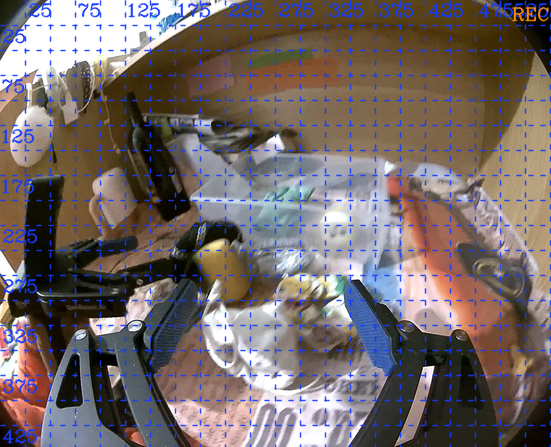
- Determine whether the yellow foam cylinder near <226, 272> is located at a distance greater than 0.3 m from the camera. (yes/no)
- No.
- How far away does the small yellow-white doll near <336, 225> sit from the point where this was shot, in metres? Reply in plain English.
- It's roughly 0.219 m from the lens.
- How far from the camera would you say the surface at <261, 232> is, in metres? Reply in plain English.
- The camera is 0.278 m from the surface at <261, 232>.
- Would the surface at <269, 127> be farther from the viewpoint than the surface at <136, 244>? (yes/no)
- Yes.
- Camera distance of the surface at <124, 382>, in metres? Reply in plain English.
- It's 0.038 m away.
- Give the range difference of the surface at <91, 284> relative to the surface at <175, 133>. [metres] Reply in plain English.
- Depth difference is -0.287 m.
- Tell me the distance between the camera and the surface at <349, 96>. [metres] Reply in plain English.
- That's 0.341 m.
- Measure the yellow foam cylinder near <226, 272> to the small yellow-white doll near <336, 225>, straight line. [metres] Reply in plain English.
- roughly 0.123 m
